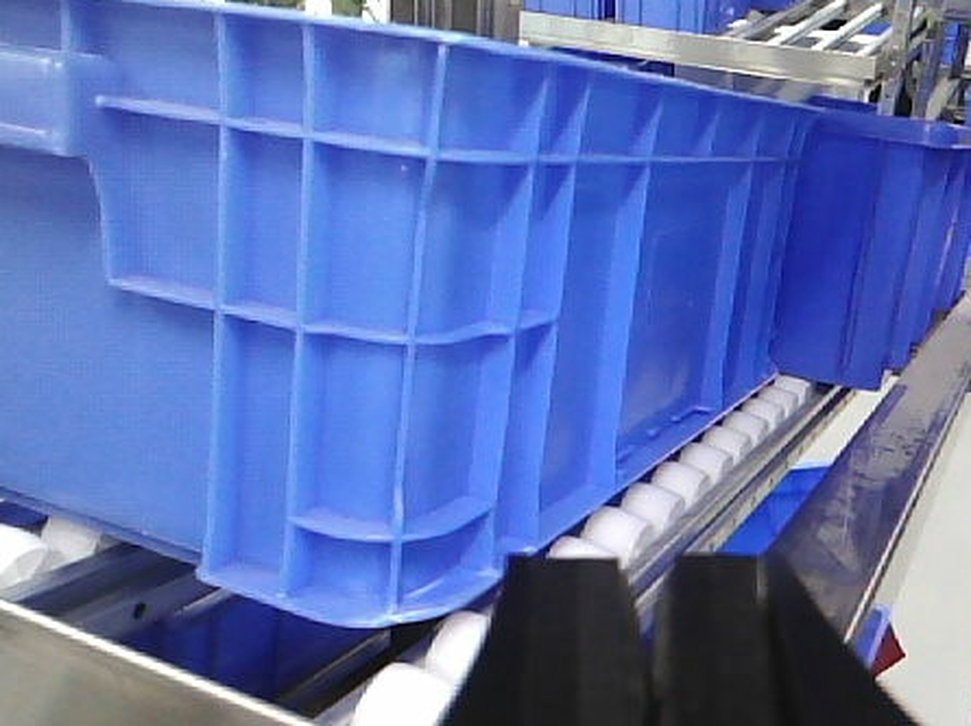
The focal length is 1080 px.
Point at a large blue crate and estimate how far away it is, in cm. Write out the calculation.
Position in the image: (356, 323)
Opposite edges: (304, 614), (383, 26)
Size in the image = sqrt((383 - 304)^2 + (614 - 26)^2) = 593 px
Actual size ≈ 16.3 cm
Depth = focal length * actual size / size in the image = 1080 * 16.3 / 593 = 29.7 cm
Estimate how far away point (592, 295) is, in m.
0.392
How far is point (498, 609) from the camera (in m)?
0.101
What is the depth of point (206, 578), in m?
0.316
